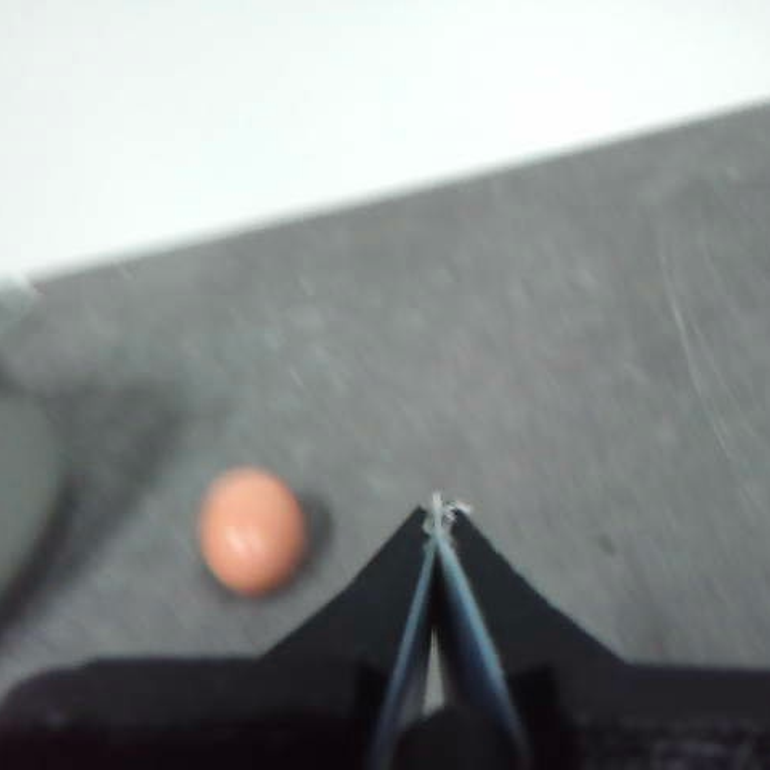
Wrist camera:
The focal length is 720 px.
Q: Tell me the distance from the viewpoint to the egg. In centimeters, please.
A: 30.3
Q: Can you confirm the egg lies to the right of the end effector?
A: No
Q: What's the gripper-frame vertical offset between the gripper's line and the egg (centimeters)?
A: down 9.5
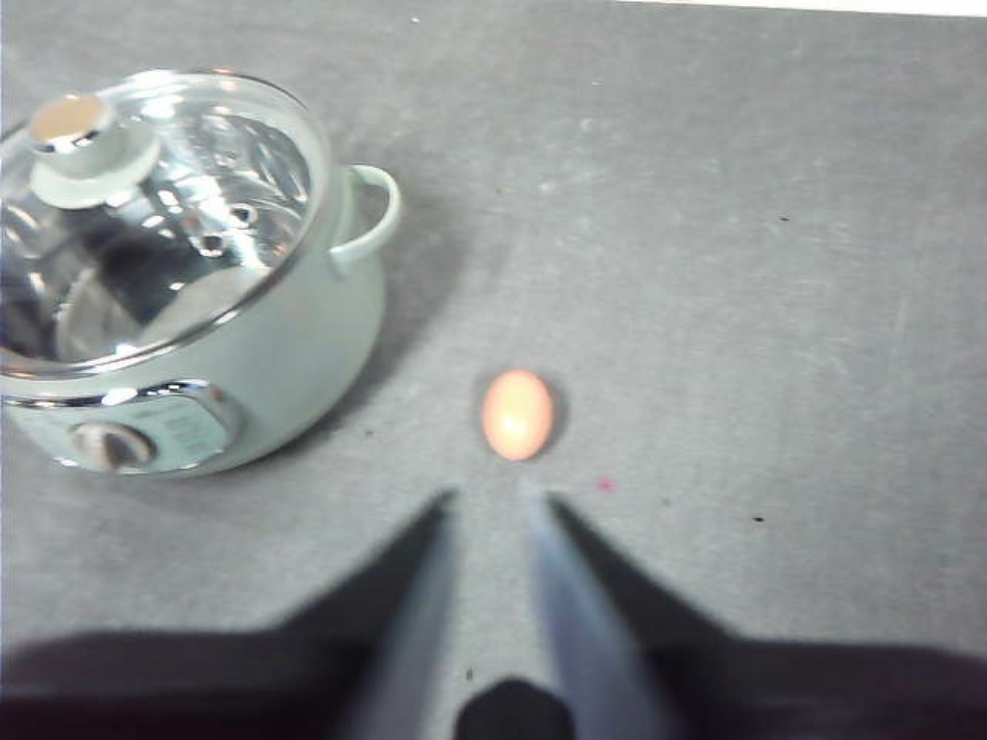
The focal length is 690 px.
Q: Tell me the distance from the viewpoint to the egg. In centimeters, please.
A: 41.6
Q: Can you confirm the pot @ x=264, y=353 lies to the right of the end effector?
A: No
